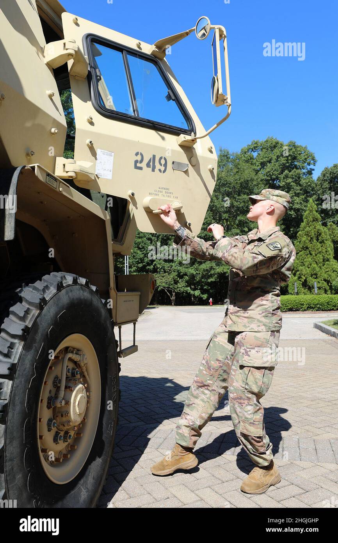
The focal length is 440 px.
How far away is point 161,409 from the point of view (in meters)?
4.98

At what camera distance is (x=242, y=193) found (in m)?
36.6

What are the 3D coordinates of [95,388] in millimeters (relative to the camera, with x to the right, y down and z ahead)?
(-456, 721, 2686)

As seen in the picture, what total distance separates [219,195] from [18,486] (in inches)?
1388

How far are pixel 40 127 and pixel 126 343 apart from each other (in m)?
9.58

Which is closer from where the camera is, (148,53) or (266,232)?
(266,232)

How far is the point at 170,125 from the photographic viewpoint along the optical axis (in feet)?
11.9

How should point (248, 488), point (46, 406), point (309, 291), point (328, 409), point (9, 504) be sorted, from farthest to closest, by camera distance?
point (309, 291), point (328, 409), point (248, 488), point (46, 406), point (9, 504)

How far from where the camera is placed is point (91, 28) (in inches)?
133

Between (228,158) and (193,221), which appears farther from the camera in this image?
(228,158)

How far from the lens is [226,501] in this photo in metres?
2.78

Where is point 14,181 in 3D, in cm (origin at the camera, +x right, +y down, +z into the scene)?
(-69, -40, 194)

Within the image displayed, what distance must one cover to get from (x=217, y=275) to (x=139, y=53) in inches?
1281

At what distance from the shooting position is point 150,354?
9609 mm

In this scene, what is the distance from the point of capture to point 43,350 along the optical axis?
80.5 inches

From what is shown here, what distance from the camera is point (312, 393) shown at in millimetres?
5738

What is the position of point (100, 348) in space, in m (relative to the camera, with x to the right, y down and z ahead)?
(-0.42, 0.47, 2.68)

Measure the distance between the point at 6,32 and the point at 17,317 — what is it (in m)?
1.52

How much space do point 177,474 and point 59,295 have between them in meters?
1.85

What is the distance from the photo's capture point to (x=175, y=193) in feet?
11.7

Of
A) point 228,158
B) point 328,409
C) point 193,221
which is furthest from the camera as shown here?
point 228,158

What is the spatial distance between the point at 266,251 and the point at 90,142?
143 centimetres

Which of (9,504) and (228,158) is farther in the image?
(228,158)
